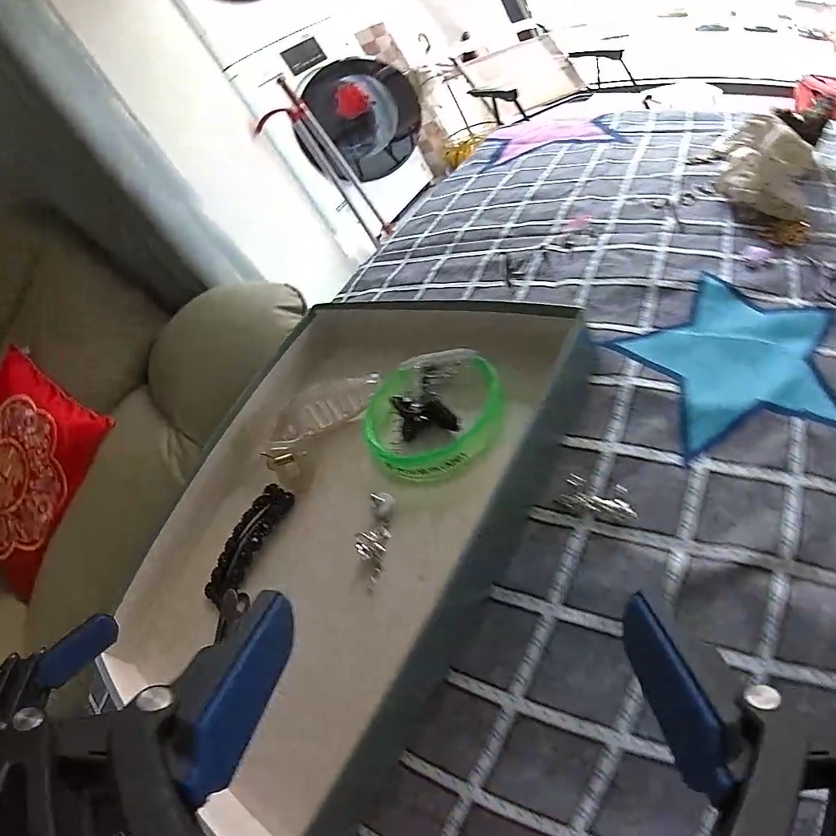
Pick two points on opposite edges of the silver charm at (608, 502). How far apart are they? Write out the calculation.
Physical span ≈ 3.0 cm
Opposite edges: (566, 492), (634, 509)
Span in the image = √((634 − 566)² + (509 − 492)²) = 70 px
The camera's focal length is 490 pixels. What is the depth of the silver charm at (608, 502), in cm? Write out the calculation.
Distance = focal length × physical span / span in the image = 490 × 3.0 / 70 = 21.0 cm
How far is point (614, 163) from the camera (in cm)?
36.4
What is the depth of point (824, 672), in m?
0.125
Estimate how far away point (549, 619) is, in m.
0.183
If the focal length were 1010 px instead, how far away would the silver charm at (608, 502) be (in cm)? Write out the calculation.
Distance = focal length × physical span / span in the image = 1010 × 3.0 / 70 = 43.3 cm
